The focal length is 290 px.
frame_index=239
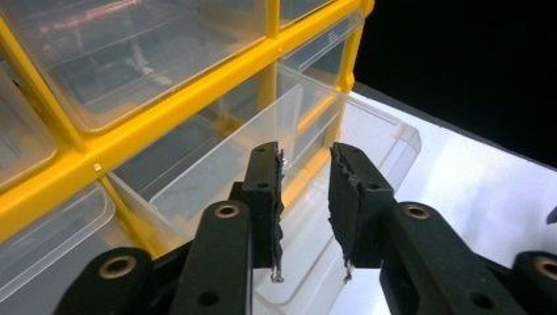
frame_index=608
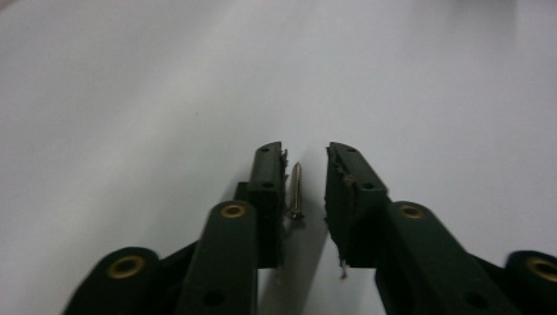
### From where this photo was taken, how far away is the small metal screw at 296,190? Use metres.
The image puts the small metal screw at 296,190 at a depth of 0.115 m.

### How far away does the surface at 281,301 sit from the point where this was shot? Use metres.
From the viewpoint of this photo, the surface at 281,301 is 0.098 m away.

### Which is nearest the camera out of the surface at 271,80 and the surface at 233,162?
For the surface at 271,80 versus the surface at 233,162, closer to the camera is the surface at 233,162.

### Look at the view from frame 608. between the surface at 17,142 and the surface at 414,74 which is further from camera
When the surface at 17,142 and the surface at 414,74 are compared by camera distance, the farther is the surface at 414,74.

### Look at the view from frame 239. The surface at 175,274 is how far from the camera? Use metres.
The surface at 175,274 sits 0.068 m from the camera.

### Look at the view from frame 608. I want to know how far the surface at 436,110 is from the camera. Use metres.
The z-distance from the camera to the surface at 436,110 is 0.146 m.

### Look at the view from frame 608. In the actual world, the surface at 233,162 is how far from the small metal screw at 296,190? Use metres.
From the surface at 233,162 to the small metal screw at 296,190 it is 0.029 m.

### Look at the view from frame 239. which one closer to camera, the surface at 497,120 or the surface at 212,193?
In the comparison between the surface at 497,120 and the surface at 212,193, the closer to the camera is the surface at 212,193.

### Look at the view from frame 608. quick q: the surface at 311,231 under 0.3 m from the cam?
Yes.

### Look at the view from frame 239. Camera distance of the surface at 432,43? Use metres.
The surface at 432,43 has a depth from the camera of 0.569 m.

